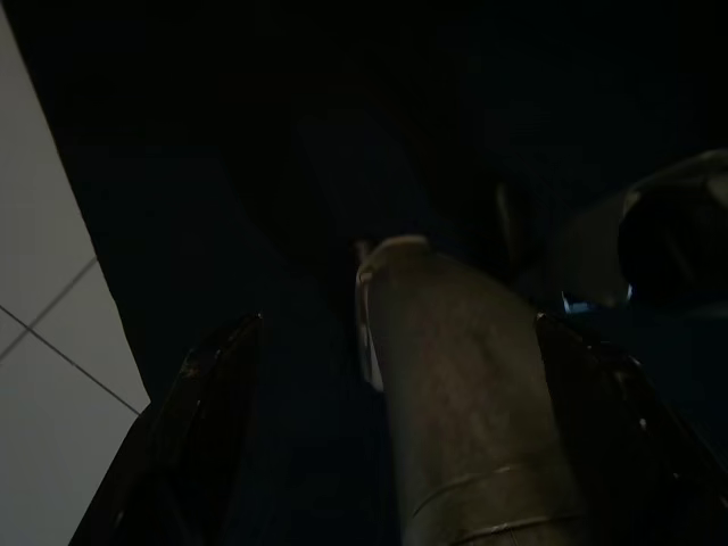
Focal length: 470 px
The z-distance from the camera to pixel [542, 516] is 3.7 in.
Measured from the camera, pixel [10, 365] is 22.7 in away.
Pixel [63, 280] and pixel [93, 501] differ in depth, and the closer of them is pixel [93, 501].
